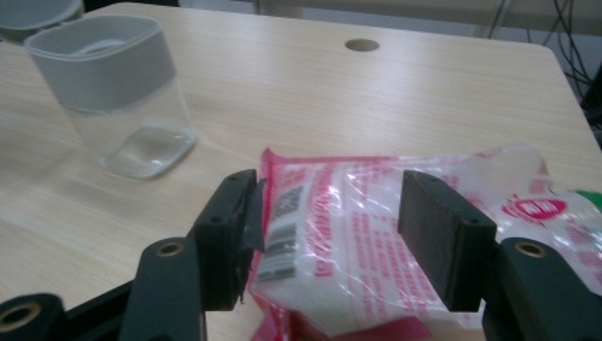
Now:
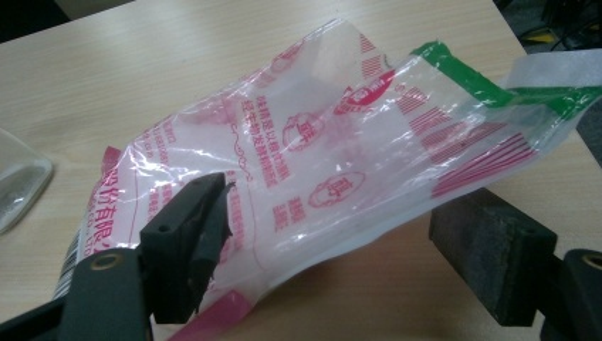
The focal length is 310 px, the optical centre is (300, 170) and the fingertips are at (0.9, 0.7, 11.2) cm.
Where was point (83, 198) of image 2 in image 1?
[220, 177]
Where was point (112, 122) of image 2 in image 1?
[249, 120]
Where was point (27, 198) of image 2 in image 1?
[174, 158]
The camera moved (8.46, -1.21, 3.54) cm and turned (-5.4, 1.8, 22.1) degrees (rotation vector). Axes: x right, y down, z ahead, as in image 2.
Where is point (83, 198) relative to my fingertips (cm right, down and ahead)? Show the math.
Same point in image 1: (220, 177)
Lens distortion: small
Corrected for the turn = (220, 177) rotated by (5.4, -1.8, -22.1) degrees = (213, 180)
Disparity in x = 213 - 83 = 130 px
Pixels from centre = 213 - 300 = -87 px
Depth = (focal length * move right - pixels from centre * move ahead) / disparity = (310 * 8.46 - (-87) * 3.54) / 130 = (2622.6 - (-307.98)) / 130 = 2930.58 / 130 = 22.5 cm
Right of the camera ≈ -15.9 cm
Down from the camera ≈ 2.1 cm
Offset = (right, down, depth) - fingertips = (-15.9, 2.1, 22.5) - (0.9, 0.7, 11.2) = (-16.8, 1.4, 11.3) cm
Between the fingers? no
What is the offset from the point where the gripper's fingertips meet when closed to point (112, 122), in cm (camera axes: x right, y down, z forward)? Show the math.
Same point in image 1: (249, 120)
Lens distortion: small
Corrected for the turn = (249, 120) rotated by (5.4, -1.8, -22.1) degrees = (217, 115)
Disparity in x = 217 - 112 = 105 px
Pixels from centre = 217 - 300 = -83 px
Depth = (focal length * move right - pixels from centre * move ahead) / disparity = (310 * 8.46 - (-83) * 3.54) / 105 = (2622.6 - (-293.82)) / 105 = 2916.42 / 105 = 27.8 cm
Right of the camera = (x - centre x) * depth / focal length = (112 - 300) * 27.8 / 310 = -16.9 cm
Down from the camera = (y - centre y) * depth / focal length = (122 - 170) * 27.8 / 310 = -4.3 cm
Offset = (right, down, depth) - fingertips = (-16.9, -4.3, 27.8) - (0.9, 0.7, 11.2) = (-17.8, -5.0, 16.6) cm
Between the fingers? no
